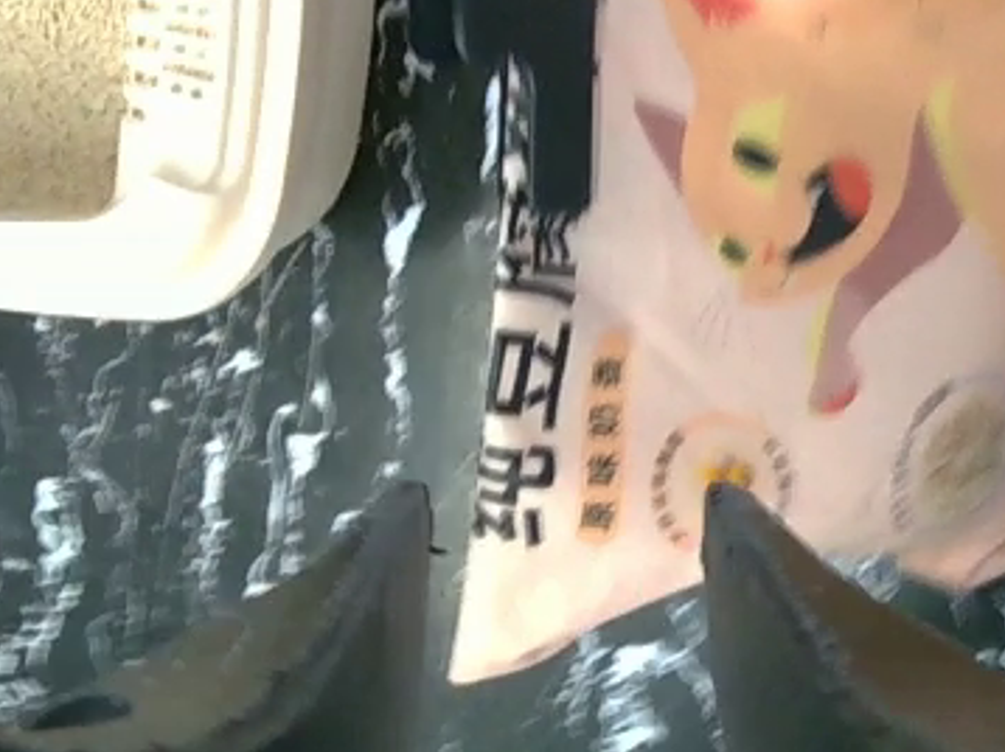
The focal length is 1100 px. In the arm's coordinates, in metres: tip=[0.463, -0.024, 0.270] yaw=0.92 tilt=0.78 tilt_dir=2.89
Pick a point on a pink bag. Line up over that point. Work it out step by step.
Pink bag: at (795, 307)
Where the gripper would land: (793, 351)
Error right in the picture ≈ 0.000 m
Error up in the picture ≈ 0.011 m
Picture right, in the arm's axes = (cos(yaw), sin(yaw)) = (cos(0.92), sin(0.92)) = (0.606, 0.796)
Picture up, in the arm's axes = (-sin(yaw), cos(yaw)) = (-0.796, 0.606)
Move = error right × picture right + error up × picture up = 0.000 × (0.606, 0.796) + 0.011 × (-0.796, 0.606) = (-0.009, 0.007) m
Target = tip + move = (0.463, -0.024) + (-0.009, 0.007) = (0.454, -0.017) m
Distance to move = √((-0.009)² + 0.007²) = 0.011 m
Lined up before the move (within 0.02 m)? 0.011 < 0.02, so yes
